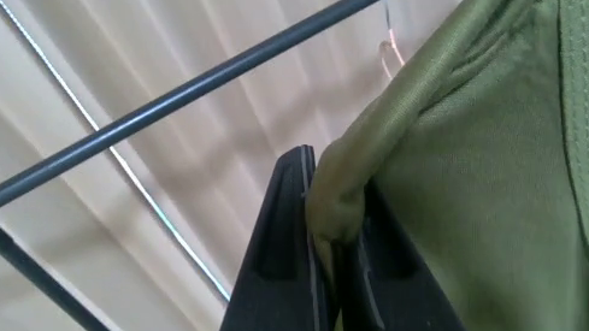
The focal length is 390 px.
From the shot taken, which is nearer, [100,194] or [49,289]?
[49,289]

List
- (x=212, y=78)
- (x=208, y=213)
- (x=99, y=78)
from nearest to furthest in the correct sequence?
(x=212, y=78) < (x=99, y=78) < (x=208, y=213)

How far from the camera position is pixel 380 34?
73.1 cm

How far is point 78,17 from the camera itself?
21.27 inches

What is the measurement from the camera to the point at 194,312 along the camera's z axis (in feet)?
2.804

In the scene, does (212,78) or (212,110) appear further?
(212,110)

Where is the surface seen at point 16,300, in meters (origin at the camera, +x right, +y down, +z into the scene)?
(-0.498, 0.242, 0.683)

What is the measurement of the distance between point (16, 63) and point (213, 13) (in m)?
0.281

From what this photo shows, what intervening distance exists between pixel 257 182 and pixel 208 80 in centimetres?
40.1

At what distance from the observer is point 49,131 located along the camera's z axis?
1.900 feet

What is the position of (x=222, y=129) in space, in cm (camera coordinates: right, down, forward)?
(-12.6, -6.3, 68.8)

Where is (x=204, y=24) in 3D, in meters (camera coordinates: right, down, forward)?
(-0.138, -0.215, 0.605)

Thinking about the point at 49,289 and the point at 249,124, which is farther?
the point at 249,124

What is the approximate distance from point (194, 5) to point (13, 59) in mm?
257

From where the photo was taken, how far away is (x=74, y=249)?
2.272 ft

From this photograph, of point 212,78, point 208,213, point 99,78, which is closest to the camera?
point 212,78

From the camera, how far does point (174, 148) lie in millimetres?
671

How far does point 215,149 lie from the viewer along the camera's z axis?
70.1cm

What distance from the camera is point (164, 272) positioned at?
77.5cm

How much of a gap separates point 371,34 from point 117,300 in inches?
28.07

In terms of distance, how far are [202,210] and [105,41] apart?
0.335 metres

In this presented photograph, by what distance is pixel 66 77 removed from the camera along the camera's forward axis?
0.566 meters

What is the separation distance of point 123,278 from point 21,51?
1.449 ft
